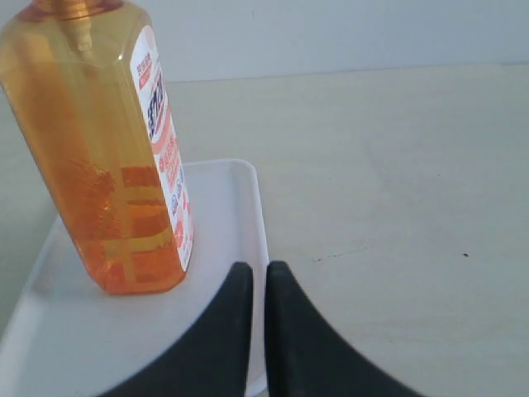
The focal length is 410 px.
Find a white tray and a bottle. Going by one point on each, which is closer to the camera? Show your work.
White tray: at (74, 341), depth ≈ 30.3 cm
Bottle: at (81, 78), depth ≈ 22.4 cm
Depths: 22.4 < 30.3
Closer: bottle
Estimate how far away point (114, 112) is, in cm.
23.8
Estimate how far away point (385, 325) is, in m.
0.301
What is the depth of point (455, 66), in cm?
68.0
